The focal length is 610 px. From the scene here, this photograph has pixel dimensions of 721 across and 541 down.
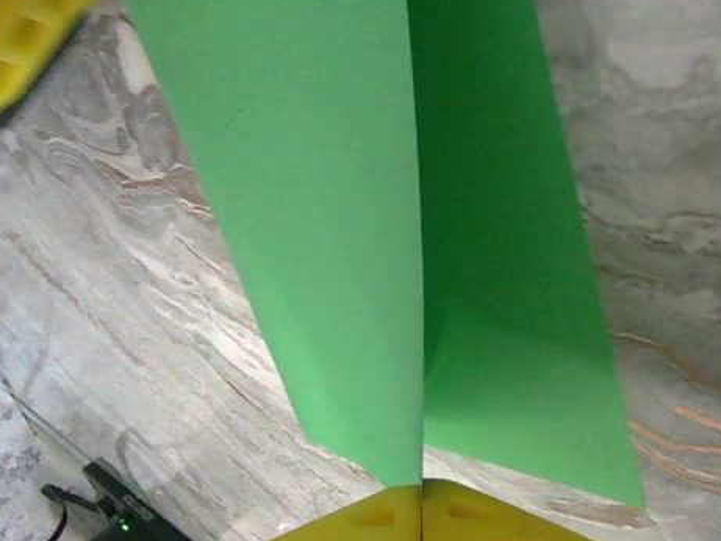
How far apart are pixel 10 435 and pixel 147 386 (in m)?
0.493

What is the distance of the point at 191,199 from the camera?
6.84 inches

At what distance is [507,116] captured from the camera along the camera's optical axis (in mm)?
89

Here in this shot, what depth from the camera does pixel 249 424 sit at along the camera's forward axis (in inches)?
8.99

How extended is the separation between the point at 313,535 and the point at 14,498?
0.765 meters

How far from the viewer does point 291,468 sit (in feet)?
0.724

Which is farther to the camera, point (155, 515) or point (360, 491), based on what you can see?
point (155, 515)

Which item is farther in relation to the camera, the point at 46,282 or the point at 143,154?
the point at 46,282

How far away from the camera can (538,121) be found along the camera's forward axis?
0.282 feet

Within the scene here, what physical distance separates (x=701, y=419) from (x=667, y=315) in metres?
0.019

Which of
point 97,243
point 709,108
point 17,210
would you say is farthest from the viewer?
point 17,210

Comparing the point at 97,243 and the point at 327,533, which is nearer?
the point at 327,533

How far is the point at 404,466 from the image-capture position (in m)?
0.161

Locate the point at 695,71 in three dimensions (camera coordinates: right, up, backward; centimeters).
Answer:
(3.9, 2.4, -6.9)

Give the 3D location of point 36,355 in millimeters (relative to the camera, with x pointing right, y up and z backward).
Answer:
(-233, -62, -460)

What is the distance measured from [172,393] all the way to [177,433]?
38 millimetres

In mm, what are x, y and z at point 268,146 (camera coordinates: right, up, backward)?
(-20, 27, -135)

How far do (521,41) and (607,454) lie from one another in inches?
2.89

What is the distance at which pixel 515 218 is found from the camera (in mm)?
96

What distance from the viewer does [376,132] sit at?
109mm

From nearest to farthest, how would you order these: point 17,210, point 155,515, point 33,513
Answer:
1. point 17,210
2. point 155,515
3. point 33,513

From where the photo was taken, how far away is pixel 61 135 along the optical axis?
0.715ft
